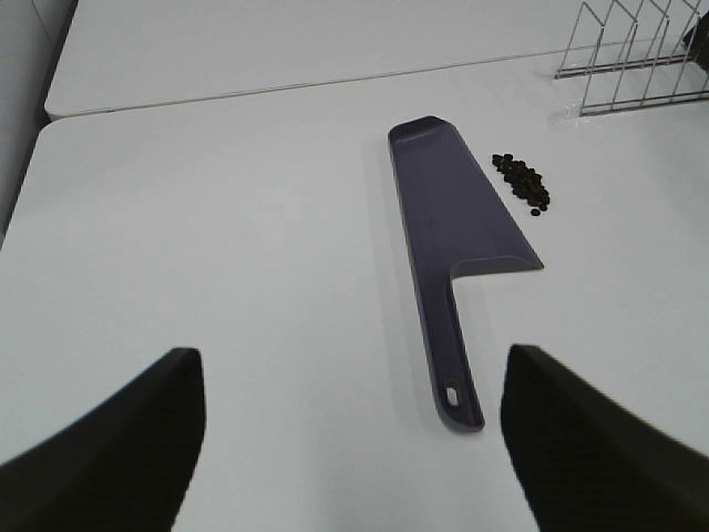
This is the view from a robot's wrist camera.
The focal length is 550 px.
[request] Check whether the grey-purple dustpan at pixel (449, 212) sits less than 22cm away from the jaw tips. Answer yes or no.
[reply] No
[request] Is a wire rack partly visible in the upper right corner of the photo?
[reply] Yes, it is.
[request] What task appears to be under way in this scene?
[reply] The small dark pieces on the white surface are apparently to be collected with the dustpan.
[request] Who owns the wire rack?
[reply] The photo does not show this.
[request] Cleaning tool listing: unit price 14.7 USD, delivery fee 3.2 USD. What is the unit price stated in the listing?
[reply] 14.7 USD
